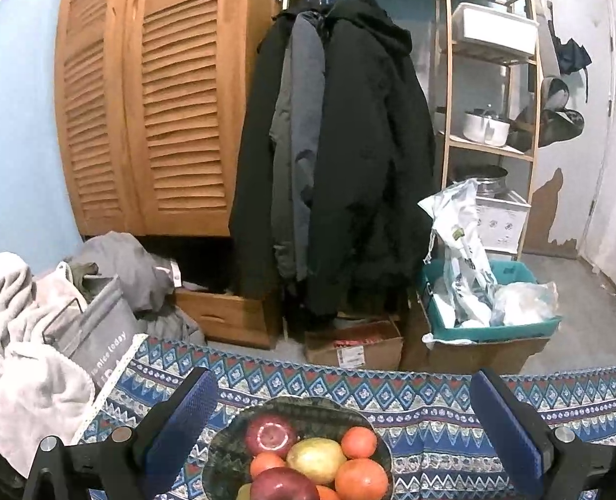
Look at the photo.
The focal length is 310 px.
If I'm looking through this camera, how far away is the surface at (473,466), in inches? 11 in
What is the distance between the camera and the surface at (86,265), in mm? 606 mm
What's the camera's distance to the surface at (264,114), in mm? 621 mm
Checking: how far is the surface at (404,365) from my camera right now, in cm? 81 cm
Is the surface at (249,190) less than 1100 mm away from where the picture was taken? yes
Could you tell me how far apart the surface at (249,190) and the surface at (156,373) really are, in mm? 430 mm
